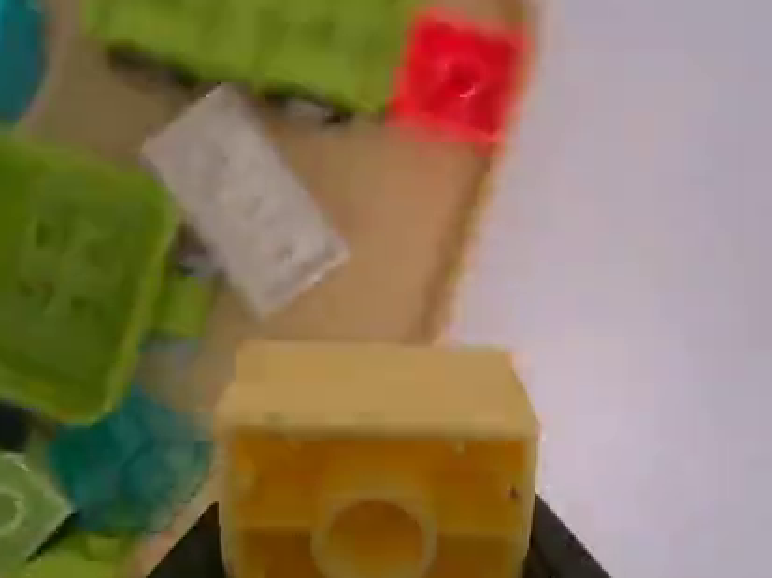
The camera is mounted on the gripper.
| the red square brick at (460, 79) lateral side relative to the gripper | Right. |
| wrist-cam end effector alignment to the yellow-orange plastic block at (374, 517) | Left 0.0 cm; up 1.7 cm. |
| the red square brick at (460, 79) offset above or below gripper aim (wrist camera) | Up 2.9 cm. |
